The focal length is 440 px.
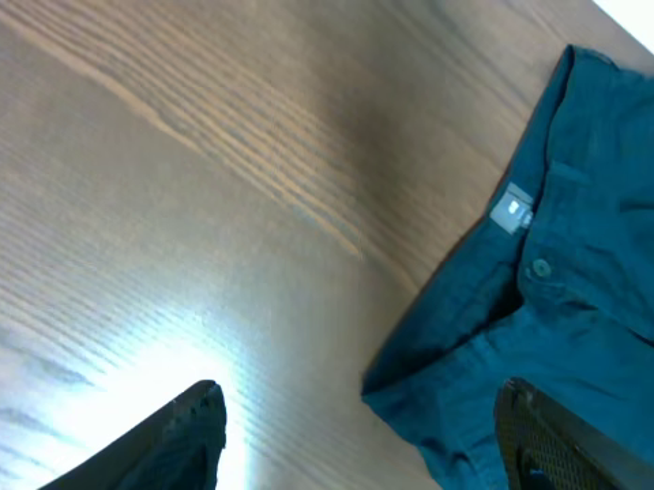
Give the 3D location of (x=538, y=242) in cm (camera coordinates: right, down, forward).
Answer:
(19.9, -0.2, 40.1)

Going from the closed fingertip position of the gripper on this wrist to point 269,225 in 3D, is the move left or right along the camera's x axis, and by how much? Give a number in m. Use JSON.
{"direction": "left", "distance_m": 0.054}

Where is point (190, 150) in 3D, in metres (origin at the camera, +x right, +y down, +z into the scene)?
(-0.109, -0.076, 0.364)

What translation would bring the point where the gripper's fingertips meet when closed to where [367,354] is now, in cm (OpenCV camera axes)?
(2.9, 6.1, 28.5)

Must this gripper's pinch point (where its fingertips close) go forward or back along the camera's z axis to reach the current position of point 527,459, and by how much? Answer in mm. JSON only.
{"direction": "back", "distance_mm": 18}

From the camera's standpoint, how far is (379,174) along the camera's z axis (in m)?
0.386

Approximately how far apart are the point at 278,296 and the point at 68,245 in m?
0.162

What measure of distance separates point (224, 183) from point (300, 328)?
135 millimetres

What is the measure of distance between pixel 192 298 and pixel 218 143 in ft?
0.416

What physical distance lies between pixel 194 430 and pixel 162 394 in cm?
30.4

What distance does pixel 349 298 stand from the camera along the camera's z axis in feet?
1.245

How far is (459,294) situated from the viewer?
1.286 feet

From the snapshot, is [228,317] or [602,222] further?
[602,222]

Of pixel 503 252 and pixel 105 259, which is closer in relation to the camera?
pixel 105 259

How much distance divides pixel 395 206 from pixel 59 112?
27.5 centimetres

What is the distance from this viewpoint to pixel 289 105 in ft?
1.236

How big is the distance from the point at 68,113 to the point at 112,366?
197 millimetres

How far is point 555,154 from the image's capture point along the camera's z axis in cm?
40.7

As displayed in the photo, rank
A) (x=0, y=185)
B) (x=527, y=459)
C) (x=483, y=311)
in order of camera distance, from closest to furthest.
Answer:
(x=527, y=459) < (x=0, y=185) < (x=483, y=311)

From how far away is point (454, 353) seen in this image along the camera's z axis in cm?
38.7

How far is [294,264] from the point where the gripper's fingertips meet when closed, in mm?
281

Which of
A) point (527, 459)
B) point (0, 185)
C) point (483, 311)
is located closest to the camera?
point (527, 459)

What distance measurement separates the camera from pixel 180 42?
365 mm

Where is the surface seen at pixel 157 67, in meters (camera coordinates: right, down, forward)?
(-0.134, -0.141, 0.362)

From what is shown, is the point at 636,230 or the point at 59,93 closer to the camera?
the point at 59,93

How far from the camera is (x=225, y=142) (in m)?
0.368

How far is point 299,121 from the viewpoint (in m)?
0.377
